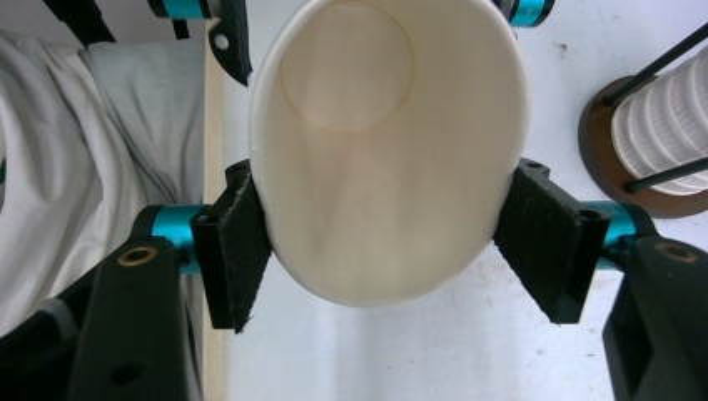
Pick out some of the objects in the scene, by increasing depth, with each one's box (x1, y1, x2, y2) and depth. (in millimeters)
- brown wooden holder: [578, 77, 708, 219], 248 mm
- grey cloth: [0, 32, 145, 336], 278 mm
- grey cloth: [80, 40, 204, 204], 350 mm

